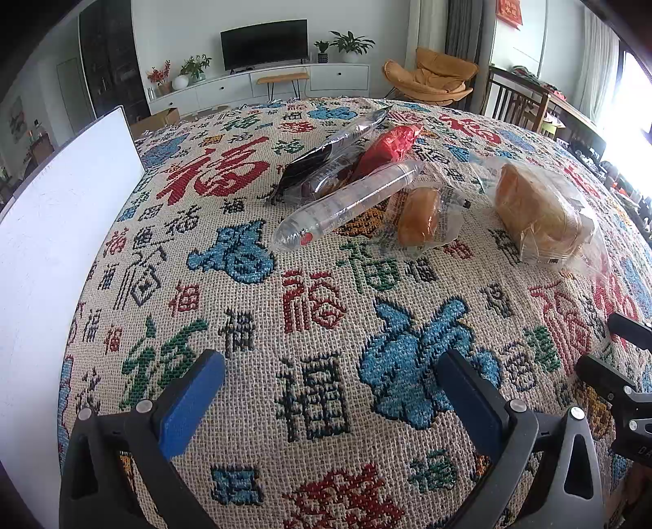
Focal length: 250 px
Q: The surface at x=514, y=387 or the surface at x=512, y=281: which one is farther away from the camera?
A: surface at x=512, y=281
Q: Give me the range from the camera to the surface at x=387, y=282. Answer in inches.
A: 5.3
Q: How distant is the surface at x=229, y=84 from the surface at x=387, y=282, in inches?
A: 106.1
Q: whether the surface at x=507, y=219 is farther from the viewer than the surface at x=411, y=350
Yes or no?
A: Yes
Q: From this vantage point, how far off is the surface at x=400, y=226, in inches?
A: 5.8
Q: how far away is the surface at x=229, y=84 from the camera in this shot
Answer in inches.
A: 68.8
Q: In the actual world, the surface at x=400, y=226 is how far from the surface at x=512, y=281, in inches?
A: 3.3
